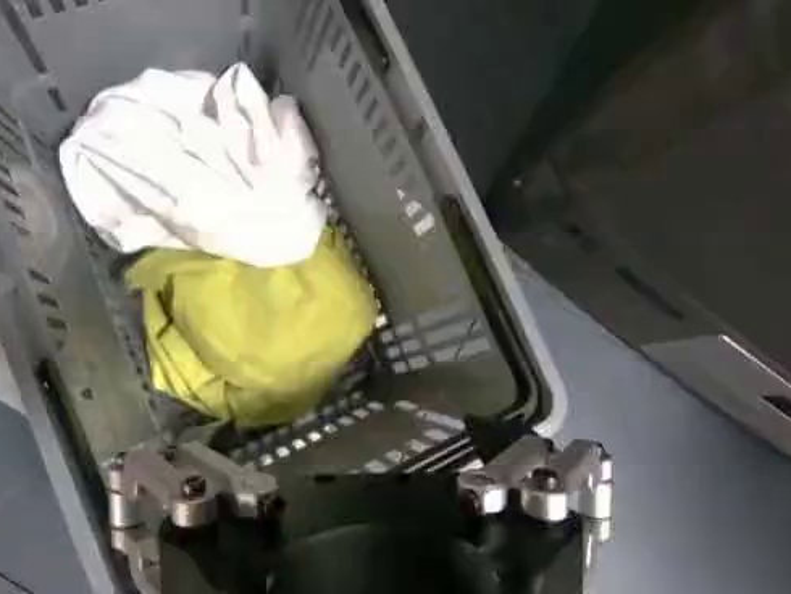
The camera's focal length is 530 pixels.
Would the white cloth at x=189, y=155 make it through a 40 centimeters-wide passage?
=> Yes
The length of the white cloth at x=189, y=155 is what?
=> About 21 centimeters
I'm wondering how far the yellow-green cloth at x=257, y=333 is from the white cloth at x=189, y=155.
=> About 16 centimeters
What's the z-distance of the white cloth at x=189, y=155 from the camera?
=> About 45 centimeters
